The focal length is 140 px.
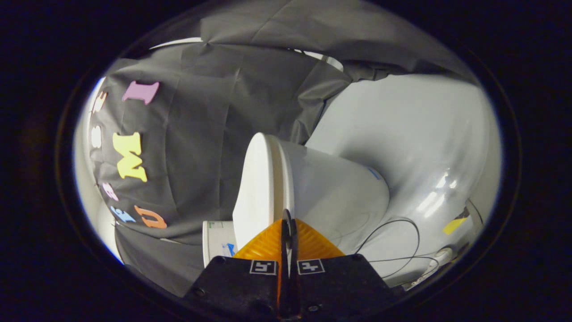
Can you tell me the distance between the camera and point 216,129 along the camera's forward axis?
31.68 inches

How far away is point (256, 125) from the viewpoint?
3.007 feet

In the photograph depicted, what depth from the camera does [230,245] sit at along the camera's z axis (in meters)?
0.434

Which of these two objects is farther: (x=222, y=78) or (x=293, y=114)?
(x=293, y=114)

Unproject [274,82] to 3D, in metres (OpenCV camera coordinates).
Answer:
(-0.099, -0.571, 0.758)

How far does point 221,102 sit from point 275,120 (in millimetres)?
394

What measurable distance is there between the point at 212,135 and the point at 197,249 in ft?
4.560

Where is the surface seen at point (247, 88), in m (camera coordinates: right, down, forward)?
(-0.255, -0.514, 0.730)

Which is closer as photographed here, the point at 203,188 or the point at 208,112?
the point at 208,112

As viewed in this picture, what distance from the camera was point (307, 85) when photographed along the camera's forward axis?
793 mm

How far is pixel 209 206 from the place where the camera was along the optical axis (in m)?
1.038

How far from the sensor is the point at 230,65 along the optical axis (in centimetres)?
59.3

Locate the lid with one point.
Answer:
(263,188)

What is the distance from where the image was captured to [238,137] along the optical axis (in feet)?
2.966

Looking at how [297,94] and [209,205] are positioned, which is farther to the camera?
[209,205]

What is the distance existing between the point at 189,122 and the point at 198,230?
1.155 metres

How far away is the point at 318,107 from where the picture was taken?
0.886 metres

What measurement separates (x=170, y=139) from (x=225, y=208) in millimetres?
814
